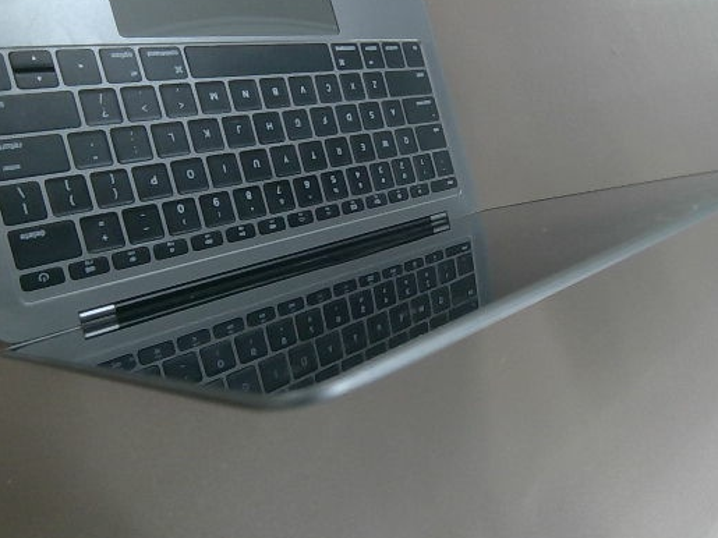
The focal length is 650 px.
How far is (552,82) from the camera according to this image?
53.9 cm

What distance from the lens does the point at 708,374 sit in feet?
2.097

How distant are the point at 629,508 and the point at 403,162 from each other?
33.8 centimetres

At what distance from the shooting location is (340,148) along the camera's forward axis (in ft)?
1.224

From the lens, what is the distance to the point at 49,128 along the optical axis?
27.4cm

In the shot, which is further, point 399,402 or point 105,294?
point 399,402

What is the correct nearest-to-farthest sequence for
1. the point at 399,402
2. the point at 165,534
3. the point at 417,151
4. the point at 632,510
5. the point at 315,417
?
the point at 165,534 → the point at 315,417 → the point at 399,402 → the point at 417,151 → the point at 632,510

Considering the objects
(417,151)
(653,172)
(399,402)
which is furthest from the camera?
(653,172)

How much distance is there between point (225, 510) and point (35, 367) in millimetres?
111

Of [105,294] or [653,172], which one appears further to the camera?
[653,172]

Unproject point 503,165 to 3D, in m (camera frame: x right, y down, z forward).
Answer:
(0.108, -0.078, 0.482)

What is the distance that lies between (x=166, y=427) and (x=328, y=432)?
9.1 cm

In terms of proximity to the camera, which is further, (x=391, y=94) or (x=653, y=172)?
(x=653, y=172)

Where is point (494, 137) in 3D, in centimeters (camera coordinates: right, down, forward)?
(10.0, -9.8, 48.0)

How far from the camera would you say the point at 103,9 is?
296 millimetres

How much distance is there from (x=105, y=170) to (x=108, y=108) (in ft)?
0.097

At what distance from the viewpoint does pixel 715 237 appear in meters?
0.694

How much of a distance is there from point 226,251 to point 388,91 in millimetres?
158

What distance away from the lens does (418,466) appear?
0.391 m

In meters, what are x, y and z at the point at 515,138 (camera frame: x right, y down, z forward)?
(0.120, -0.100, 0.496)

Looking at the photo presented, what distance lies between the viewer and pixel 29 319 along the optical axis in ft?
0.855

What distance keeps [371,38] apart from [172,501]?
0.939 feet

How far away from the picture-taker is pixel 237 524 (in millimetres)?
314
